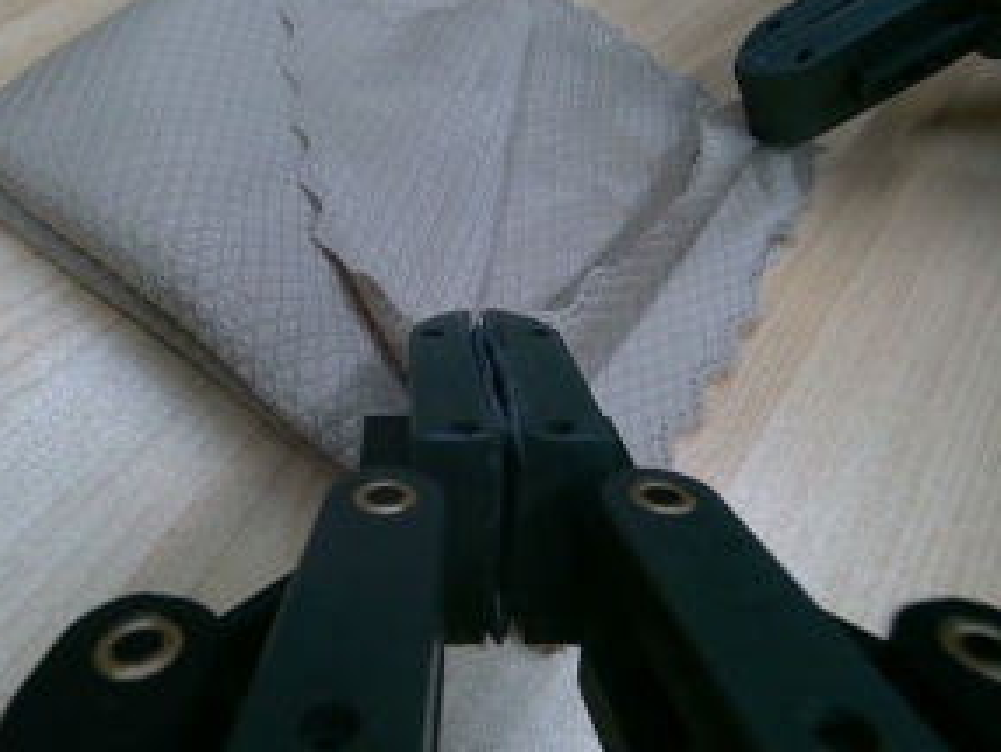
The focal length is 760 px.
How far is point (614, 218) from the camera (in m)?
0.144
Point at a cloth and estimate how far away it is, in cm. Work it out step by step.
Position in the image: (348, 148)
Opposite edges: (135, 3), (697, 397)
Span in the image = √((697 - 135)² + (397 - 3)²) = 686 px
True span ≈ 11.5 cm
Depth = focal length · true span / span in the image = 760 · 11.5 / 686 = 12.7 cm
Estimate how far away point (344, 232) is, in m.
0.113
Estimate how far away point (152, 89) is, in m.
0.113
